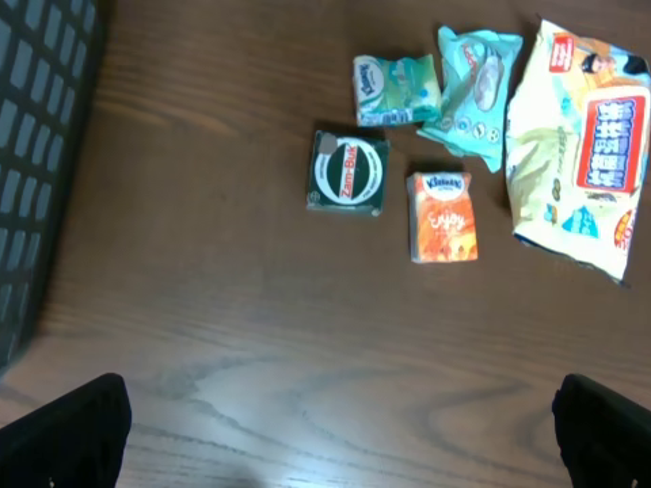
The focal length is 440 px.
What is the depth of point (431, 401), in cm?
38.2
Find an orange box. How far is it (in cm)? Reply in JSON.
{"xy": [442, 217], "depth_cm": 35.9}
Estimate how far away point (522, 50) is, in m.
0.413
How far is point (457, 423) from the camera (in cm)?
38.3
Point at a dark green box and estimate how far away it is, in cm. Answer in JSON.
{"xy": [347, 172], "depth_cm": 36.4}
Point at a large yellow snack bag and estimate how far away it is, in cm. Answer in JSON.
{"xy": [579, 143], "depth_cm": 38.2}
